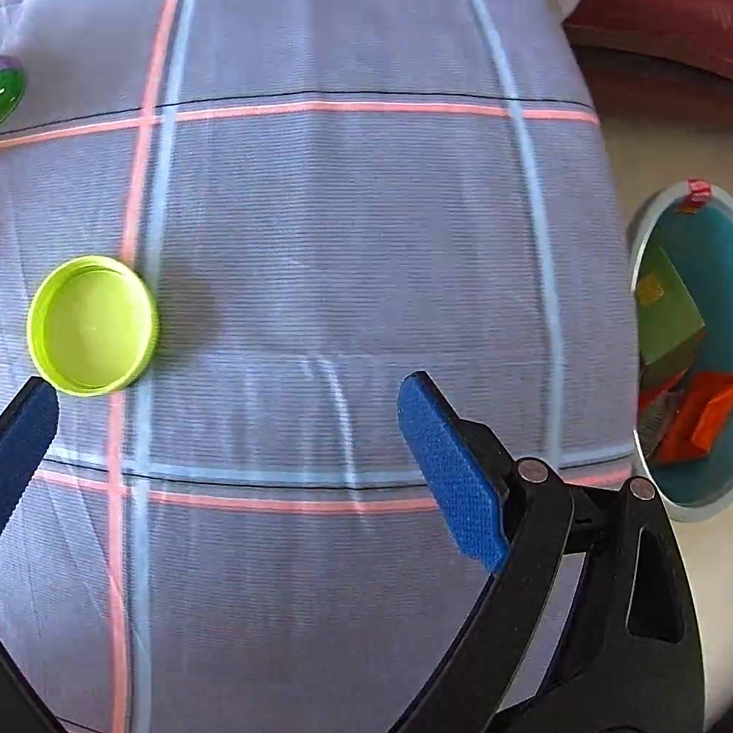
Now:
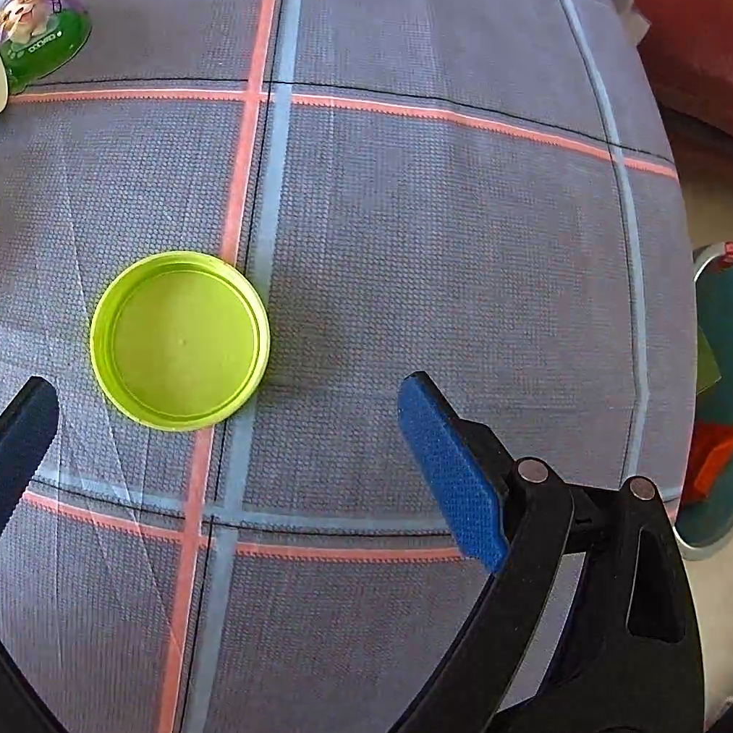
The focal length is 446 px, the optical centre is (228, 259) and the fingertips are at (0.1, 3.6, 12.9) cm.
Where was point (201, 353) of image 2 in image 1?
[108, 335]
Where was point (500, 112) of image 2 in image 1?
[375, 91]
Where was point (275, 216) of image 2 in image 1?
[162, 218]
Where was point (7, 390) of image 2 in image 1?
out of view
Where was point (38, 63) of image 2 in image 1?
out of view
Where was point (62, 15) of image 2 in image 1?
[1, 75]
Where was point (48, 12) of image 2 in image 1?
out of view
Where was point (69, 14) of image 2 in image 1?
[8, 73]
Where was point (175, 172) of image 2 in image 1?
[88, 194]
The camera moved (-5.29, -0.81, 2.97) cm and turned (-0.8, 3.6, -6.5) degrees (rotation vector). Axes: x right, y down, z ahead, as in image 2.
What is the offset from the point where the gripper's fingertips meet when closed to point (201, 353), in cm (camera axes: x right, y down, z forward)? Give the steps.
Same point in image 1: (108, 335)
Lens distortion: small
Corrected for the turn = (108, 335) rotated by (0.8, -3.6, 6.5) degrees = (70, 314)
Parallax in x = 70 - 201 = -131 px
Pixels from centre = 70 - 228 = -158 px
Depth = (focal length * move right - pixels from centre * move ahead) / parallax = (446 * (-5.29) - (-158) * 2.97) / (-131) = (-2359.34 - (-469.26)) / (-131) = -1890.08 / (-131) = 14.4 cm
Right of the camera = (x - centre x) * depth / focal length = (201 - 228) * 14.4 / 446 = -0.9 cm
Down from the camera = (y - centre y) * depth / focal length = (353 - 259) * 14.4 / 446 = 3.0 cm
Offset = (right, down, depth) - fingertips = (-0.9, 3.0, 14.4) - (0.1, 3.6, 12.9) = (-1.0, -0.6, 1.5) cm
Would closing now pinch that exact spot? no
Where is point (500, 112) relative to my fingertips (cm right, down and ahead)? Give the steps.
Same point in image 1: (375, 91)
Lens distortion: too large to triangulate
Depth ~ 15.5 cm
Right of the camera ~ 11.5 cm
Down from the camera ~ -6.2 cm
Offset = (right, down, depth) - fingertips = (11.5, -6.2, 15.5) - (0.1, 3.6, 12.9) = (11.4, -9.8, 2.6) cm
Would closing now pinch that exact spot? no
